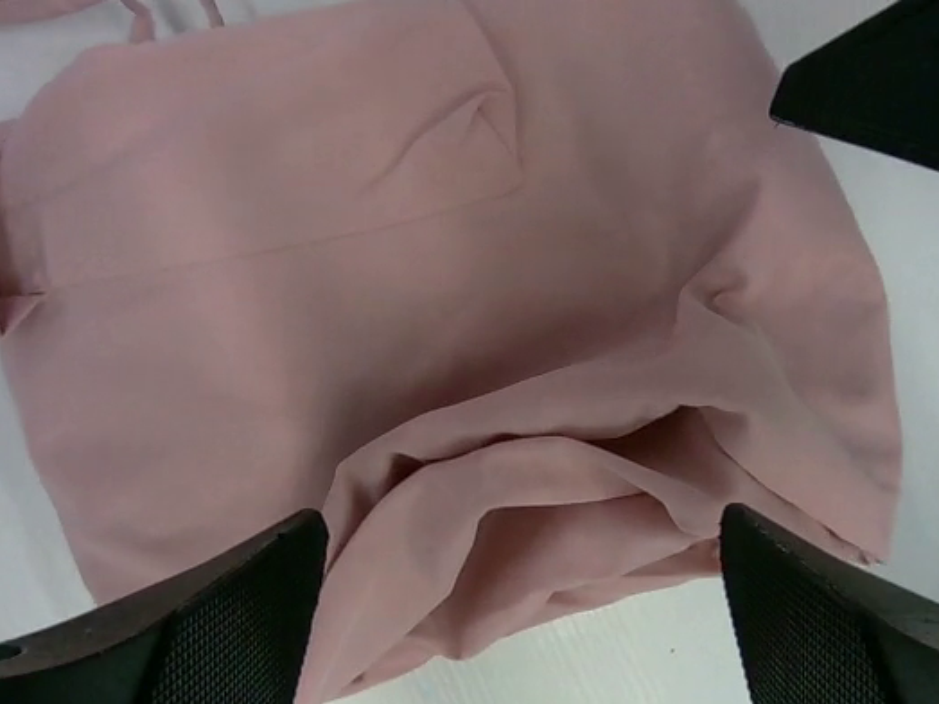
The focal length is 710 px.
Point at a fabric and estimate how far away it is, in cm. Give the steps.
Position in the image: (487, 282)
Opposite edges: (26, 429), (845, 204)
Apparent size = sqrt((845 - 26)^2 + (429 - 204)^2) = 849 px
Actual size ≈ 28.1 cm
Depth = focal length * actual size / apparent size = 710 * 28.1 / 849 = 23.5 cm
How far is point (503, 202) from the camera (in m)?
0.243
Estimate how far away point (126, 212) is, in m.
0.219
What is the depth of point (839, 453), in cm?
21.3
